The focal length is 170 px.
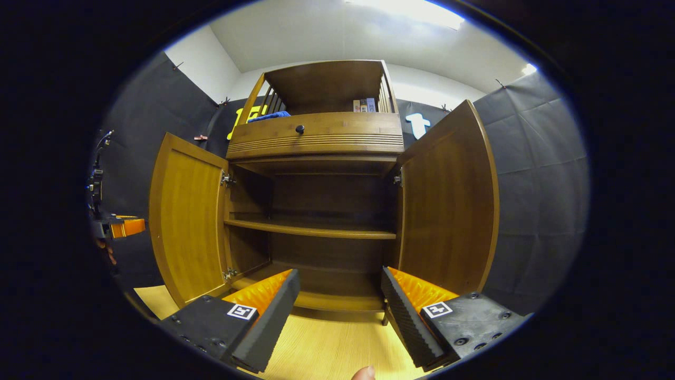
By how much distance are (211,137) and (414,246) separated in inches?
54.06

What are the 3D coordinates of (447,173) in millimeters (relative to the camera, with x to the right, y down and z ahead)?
(160, -34, 210)

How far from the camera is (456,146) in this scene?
0.179m

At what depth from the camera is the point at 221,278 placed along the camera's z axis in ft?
1.352

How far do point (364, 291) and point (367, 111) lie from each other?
88.7 centimetres

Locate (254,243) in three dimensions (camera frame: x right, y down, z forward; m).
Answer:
(-0.378, 0.252, 0.662)

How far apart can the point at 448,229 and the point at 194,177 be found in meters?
0.579

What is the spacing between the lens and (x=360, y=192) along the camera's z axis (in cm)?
79.6

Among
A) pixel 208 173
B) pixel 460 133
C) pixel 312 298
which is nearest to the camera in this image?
pixel 460 133

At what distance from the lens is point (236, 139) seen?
48.0 cm

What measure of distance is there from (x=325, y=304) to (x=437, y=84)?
212.5 cm

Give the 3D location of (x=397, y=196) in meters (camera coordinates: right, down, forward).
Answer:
(0.157, 0.006, 0.431)

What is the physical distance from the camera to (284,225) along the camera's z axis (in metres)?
0.537

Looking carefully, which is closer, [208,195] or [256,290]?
[256,290]

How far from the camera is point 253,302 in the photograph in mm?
78

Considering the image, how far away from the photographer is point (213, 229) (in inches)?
16.47

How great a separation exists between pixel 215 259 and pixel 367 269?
67.9cm

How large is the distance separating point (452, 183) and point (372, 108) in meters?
0.657

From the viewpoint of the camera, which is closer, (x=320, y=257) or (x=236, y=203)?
(x=236, y=203)

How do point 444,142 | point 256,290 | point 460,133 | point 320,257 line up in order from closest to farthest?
point 256,290 < point 460,133 < point 444,142 < point 320,257

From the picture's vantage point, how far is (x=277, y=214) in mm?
821

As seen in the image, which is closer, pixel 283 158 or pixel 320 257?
pixel 283 158

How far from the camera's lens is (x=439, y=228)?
8.92 inches
